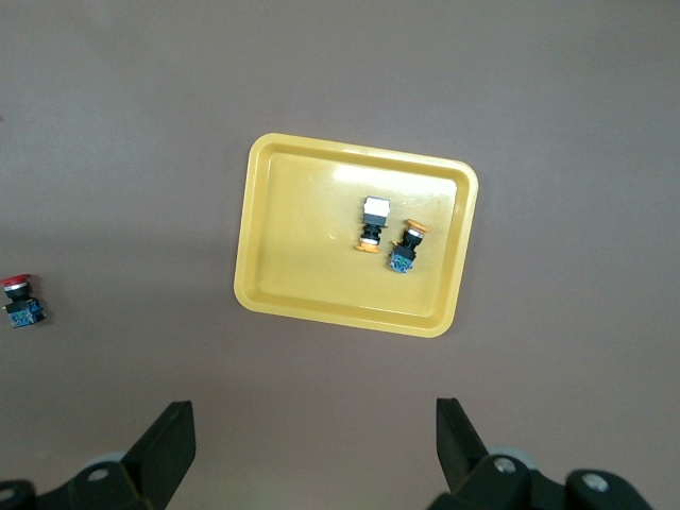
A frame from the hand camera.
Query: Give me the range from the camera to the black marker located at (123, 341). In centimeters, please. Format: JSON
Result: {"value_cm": null}
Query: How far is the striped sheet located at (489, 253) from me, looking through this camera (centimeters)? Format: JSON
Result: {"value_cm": null}
